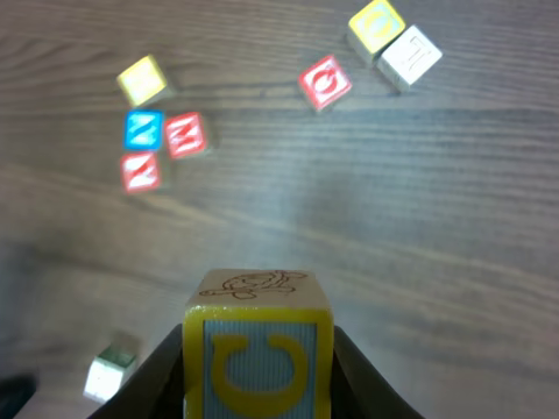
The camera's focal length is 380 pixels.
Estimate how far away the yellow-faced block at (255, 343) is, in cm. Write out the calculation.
Actual size ≈ 3.0 cm
Edge pixels: (183, 343), (332, 343)
Size in the image = 332 − 183 = 149 px
Distance from the camera = focal length × actual size ÷ size in the image = 380 × 3.0 ÷ 149 = 7.7 cm
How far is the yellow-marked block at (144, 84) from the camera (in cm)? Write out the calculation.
Actual size ≈ 3.5 cm
Edge pixels: (133, 65), (154, 100)
Size in the image = √((154 − 133)² + (100 − 65)²) = 41 px
Distance from the camera = focal length × actual size ÷ size in the image = 380 × 3.5 ÷ 41 = 32.4 cm
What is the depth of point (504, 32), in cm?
28.3
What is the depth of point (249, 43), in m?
0.32
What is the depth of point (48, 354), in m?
0.38
